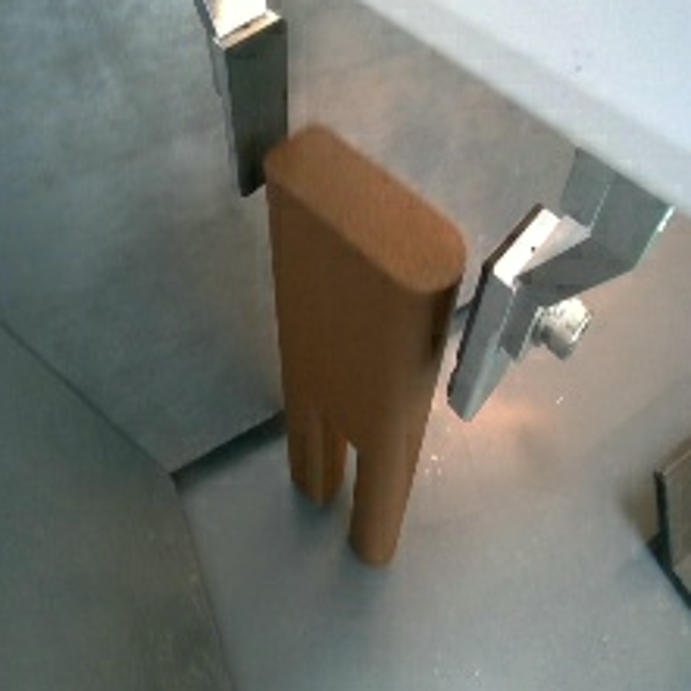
Q: Could you estimate how far the spot at (20, 248) is from the camera, in cm?
A: 22.1 cm.
Q: What is the depth value of the spot at (42, 411), in cm?
A: 20.7 cm.
Q: Please verify whether the lens is less than 20 cm from the spot at (245, 386).
A: No.
Q: So which is further, the spot at (35, 458) or the spot at (76, 123)?
A: The spot at (76, 123).
Q: Estimate how far the spot at (32, 167) lies from the spot at (35, 458) in the physical scene. Give it in cm.
A: 10.3 cm.
Q: How much distance separates the camera from the spot at (683, 611), in cm?
A: 23.8 cm.
Q: distance from camera to the spot at (32, 167), in cm?
A: 22.1 cm.
